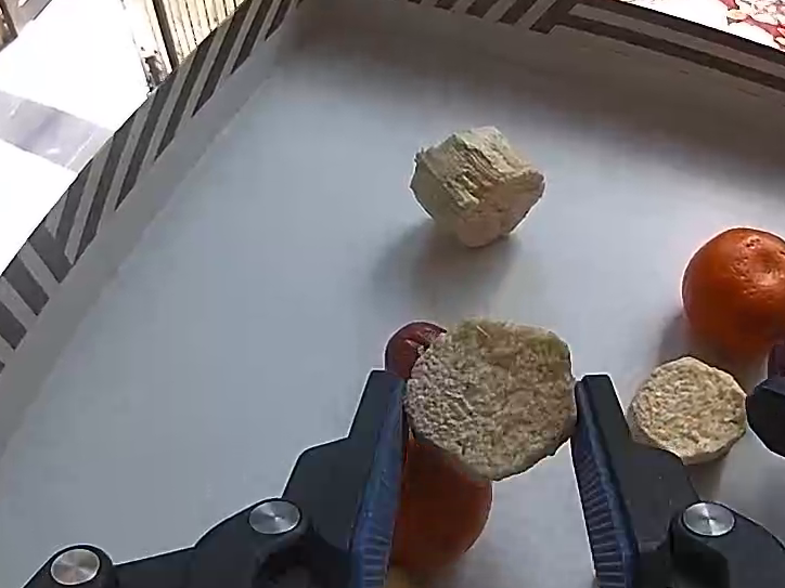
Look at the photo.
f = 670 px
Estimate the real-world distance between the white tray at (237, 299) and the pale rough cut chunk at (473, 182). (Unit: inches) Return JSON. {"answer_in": 2.8}
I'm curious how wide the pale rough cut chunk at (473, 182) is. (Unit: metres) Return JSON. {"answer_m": 0.031}
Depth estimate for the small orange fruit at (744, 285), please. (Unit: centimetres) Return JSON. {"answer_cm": 15.2}
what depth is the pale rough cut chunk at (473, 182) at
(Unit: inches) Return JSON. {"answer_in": 6.6}
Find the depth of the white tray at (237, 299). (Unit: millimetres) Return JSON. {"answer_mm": 171}
